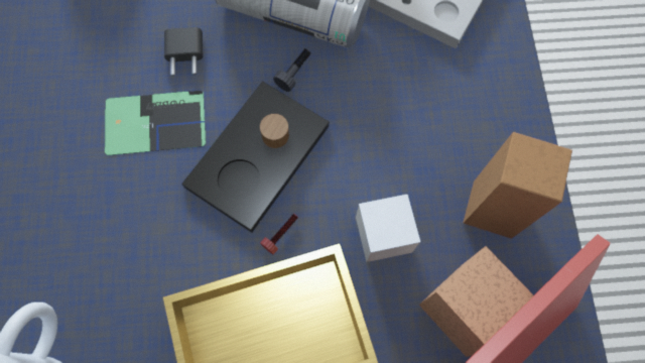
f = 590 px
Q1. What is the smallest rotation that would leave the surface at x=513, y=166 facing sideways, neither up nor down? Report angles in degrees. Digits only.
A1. 90

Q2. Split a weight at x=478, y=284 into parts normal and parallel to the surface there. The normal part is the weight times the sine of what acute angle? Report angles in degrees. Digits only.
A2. 90

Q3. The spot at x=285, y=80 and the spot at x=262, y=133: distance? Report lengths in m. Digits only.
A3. 0.06

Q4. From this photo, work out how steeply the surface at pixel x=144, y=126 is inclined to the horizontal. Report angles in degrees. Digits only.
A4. 0

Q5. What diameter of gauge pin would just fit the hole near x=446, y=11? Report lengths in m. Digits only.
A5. 0.02

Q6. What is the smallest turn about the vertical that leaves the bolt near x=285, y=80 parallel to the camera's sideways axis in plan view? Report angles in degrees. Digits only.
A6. 56

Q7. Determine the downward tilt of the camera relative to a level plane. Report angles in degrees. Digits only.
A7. 71

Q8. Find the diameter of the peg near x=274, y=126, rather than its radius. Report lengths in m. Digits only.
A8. 0.02

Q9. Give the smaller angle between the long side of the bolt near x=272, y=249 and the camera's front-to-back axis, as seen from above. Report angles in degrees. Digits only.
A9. 37

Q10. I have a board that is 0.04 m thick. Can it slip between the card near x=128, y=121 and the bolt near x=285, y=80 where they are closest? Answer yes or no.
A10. Yes

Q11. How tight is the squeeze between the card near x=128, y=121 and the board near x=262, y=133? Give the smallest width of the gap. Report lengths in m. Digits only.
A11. 0.01

